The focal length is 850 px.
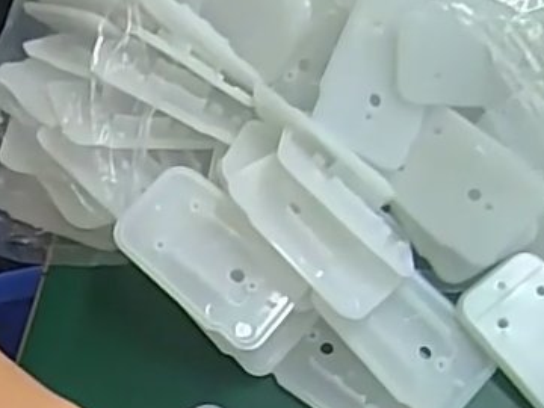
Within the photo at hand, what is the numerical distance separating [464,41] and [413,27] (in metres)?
0.020

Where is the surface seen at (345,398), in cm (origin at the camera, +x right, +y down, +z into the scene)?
(2.7, 7.2, 31.2)

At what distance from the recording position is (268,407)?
31.4cm

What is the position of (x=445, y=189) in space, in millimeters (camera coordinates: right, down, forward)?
(67, -5, 336)

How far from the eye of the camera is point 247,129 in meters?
0.343

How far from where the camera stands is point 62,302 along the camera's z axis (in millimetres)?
343

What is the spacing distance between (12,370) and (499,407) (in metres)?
0.176

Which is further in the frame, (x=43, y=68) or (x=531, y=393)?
(x=43, y=68)

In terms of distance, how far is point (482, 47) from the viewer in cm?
32.6

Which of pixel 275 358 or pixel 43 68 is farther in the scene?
pixel 43 68

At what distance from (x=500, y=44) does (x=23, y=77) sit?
0.191 m

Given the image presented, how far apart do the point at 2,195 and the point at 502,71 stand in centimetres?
20.9

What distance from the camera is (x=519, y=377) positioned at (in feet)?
1.032

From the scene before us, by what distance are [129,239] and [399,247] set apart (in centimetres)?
10.3

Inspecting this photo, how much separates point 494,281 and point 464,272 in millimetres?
12

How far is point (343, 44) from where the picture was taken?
331mm

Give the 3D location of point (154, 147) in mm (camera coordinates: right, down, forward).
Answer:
(-48, -23, 344)

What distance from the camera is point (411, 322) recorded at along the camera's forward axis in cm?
31.9

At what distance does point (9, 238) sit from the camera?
1.192 ft

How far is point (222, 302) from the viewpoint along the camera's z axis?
12.14 inches

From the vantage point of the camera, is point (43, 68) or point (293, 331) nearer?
point (293, 331)
